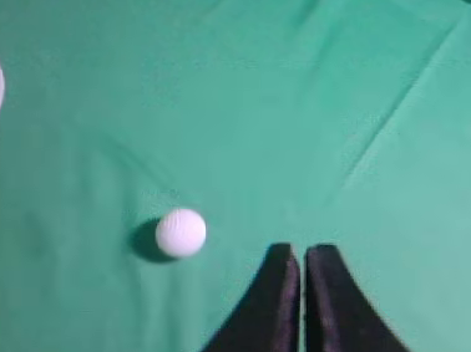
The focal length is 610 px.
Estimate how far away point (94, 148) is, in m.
0.570
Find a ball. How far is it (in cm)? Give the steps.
Position in the image: (182, 233)
Edges: (156, 233), (206, 233)
Span in pixels = 206 - 156 = 50 px
True span ≈ 4.0 cm
Distance from the camera = focal length × true span / span in pixels = 610 × 4.0 / 50 = 48.8 cm
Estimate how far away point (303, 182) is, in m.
0.567
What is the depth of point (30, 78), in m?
0.603
